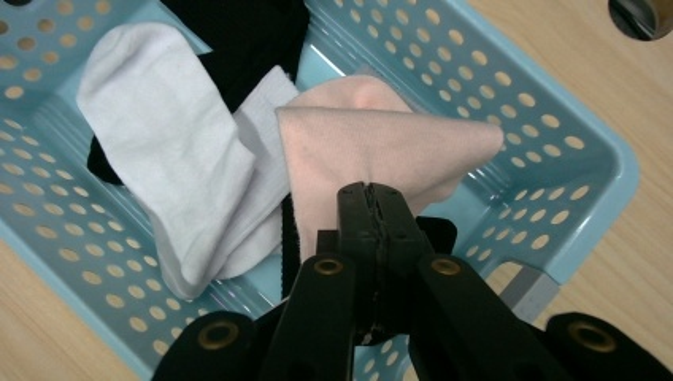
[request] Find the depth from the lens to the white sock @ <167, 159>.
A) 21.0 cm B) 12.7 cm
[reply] A
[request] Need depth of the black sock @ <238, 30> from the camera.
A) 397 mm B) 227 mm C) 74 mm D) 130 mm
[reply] B
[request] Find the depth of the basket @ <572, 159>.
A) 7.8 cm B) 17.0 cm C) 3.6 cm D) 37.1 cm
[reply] B
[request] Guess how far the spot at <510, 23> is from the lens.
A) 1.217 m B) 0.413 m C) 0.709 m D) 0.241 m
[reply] D
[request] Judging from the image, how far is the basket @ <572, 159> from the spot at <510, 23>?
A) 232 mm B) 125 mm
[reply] B
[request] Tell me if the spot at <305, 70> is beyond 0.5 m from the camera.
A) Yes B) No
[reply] B
